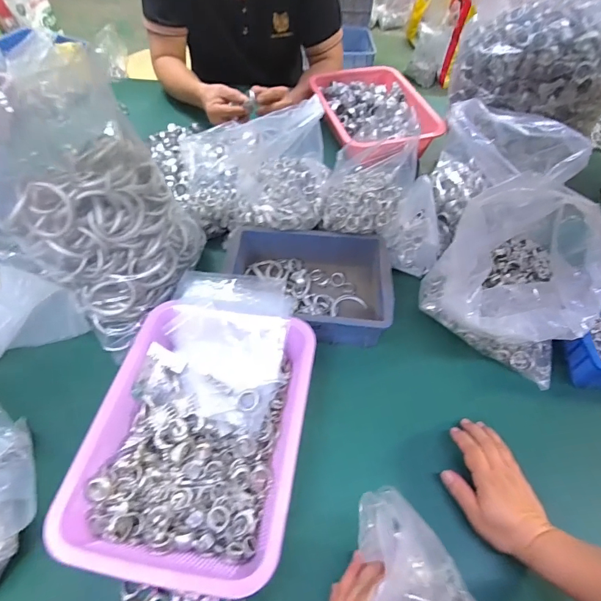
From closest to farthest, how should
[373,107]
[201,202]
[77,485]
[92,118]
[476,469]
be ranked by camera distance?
[77,485], [476,469], [92,118], [201,202], [373,107]

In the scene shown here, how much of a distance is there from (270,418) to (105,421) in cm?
18.8

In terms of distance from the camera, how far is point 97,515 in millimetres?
403

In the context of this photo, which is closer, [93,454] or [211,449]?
[93,454]

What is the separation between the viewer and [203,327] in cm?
52.0

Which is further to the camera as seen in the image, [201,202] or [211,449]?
[201,202]

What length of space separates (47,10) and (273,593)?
96.46 inches

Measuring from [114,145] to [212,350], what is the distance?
0.924 feet

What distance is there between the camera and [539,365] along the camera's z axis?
554mm

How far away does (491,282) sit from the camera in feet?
1.884

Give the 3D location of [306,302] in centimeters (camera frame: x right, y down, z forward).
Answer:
(0.9, 0.3, 60.7)

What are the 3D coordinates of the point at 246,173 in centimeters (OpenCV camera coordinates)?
(-9.3, -21.8, 67.1)

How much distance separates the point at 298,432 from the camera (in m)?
0.427

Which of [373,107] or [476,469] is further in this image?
[373,107]

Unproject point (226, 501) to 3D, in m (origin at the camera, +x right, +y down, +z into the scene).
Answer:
(-0.082, 0.223, 0.433)

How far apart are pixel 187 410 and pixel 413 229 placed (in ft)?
1.510

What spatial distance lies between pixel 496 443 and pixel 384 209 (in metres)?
0.359

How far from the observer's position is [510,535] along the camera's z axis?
407 millimetres

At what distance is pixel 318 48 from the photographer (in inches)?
37.28

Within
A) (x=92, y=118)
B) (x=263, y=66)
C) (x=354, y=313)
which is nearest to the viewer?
(x=92, y=118)

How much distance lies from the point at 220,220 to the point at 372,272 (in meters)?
0.280

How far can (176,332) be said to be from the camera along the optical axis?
524 millimetres

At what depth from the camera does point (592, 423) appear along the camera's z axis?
0.564m
